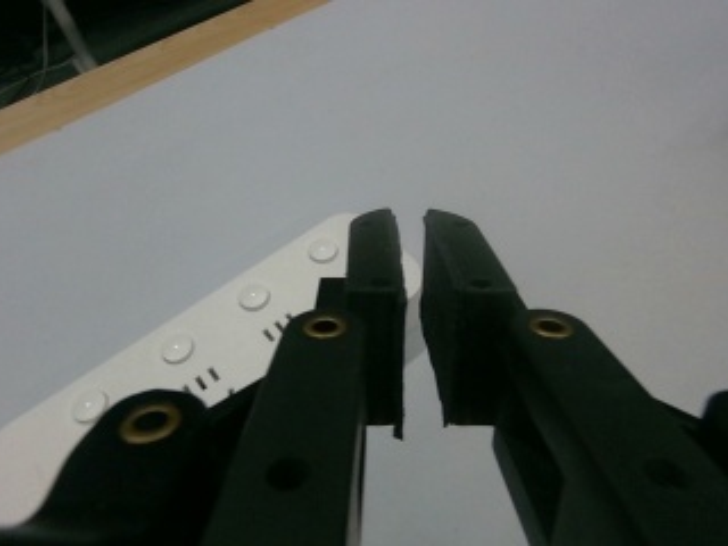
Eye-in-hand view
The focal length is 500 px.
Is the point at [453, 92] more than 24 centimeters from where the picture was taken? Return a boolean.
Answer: true
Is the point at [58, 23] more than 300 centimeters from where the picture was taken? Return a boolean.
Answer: false
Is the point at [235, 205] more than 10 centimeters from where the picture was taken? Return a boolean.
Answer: true
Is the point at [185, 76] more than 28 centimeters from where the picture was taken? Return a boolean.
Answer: true
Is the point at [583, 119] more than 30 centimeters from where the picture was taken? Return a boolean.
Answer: true
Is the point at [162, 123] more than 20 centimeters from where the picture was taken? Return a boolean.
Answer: true
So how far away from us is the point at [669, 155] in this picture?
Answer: 32.6 centimeters.
